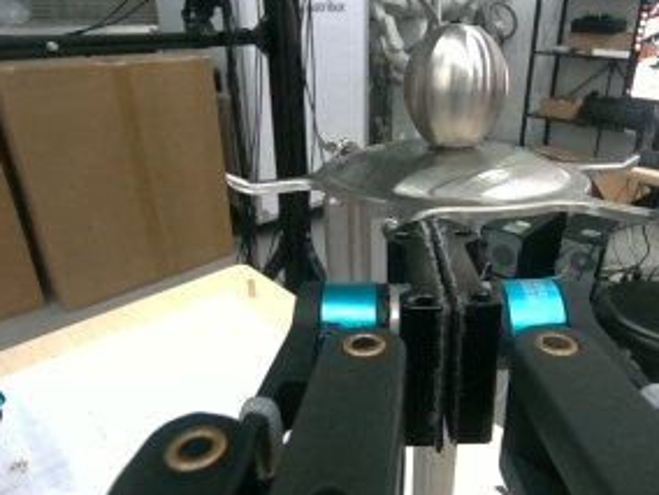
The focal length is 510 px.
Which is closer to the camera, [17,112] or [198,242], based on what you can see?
[17,112]

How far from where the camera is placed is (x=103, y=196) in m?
2.01

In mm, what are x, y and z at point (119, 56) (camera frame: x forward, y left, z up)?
(2018, 805, 737)

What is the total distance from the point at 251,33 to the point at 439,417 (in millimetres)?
1550

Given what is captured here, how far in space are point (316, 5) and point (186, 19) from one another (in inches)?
44.56

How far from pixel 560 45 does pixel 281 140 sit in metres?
2.35

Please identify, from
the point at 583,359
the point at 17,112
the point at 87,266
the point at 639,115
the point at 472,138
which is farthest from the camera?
the point at 639,115

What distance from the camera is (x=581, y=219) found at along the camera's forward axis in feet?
6.15

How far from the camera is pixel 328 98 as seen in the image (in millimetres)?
2594

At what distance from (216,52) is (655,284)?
1941 millimetres

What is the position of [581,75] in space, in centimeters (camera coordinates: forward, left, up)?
(307.0, -161.2, 110.0)

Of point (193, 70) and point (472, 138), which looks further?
point (193, 70)

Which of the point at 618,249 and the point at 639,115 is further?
the point at 639,115

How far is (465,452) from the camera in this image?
535 millimetres

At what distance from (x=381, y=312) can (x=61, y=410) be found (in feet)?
2.18

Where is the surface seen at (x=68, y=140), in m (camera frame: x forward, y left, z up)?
(1.878, 0.923, 0.381)

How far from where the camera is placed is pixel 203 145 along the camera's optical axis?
2.20m

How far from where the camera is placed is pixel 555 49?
2.88 meters

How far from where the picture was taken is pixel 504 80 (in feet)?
0.46

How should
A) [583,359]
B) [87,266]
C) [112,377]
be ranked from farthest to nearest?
1. [87,266]
2. [112,377]
3. [583,359]

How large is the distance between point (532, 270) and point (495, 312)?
187.0cm

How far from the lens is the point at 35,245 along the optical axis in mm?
2052

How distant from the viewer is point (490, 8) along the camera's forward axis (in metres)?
3.26
